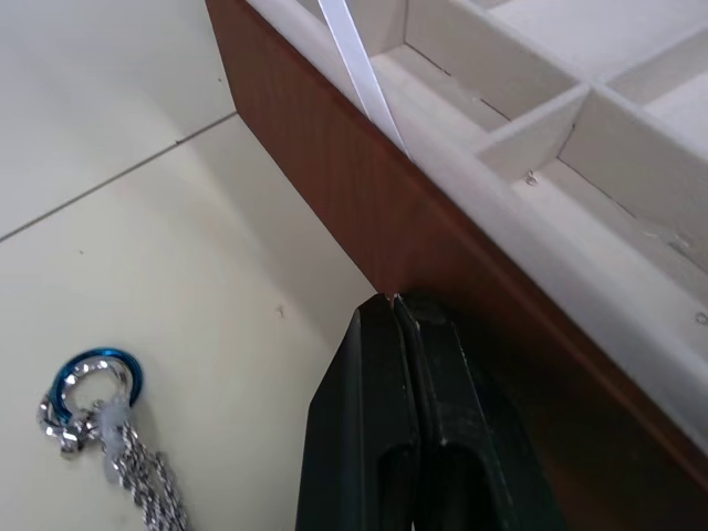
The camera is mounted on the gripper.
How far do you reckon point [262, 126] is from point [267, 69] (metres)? Approx. 0.036 m.
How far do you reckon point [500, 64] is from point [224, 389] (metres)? Approx. 0.132 m.
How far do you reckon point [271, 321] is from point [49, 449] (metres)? Approx. 0.063 m.
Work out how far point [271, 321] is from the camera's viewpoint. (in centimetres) Approx. 12.5 cm.
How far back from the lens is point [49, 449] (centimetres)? Approx. 10.8 cm.
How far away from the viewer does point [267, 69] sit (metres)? Approx. 0.115 m.
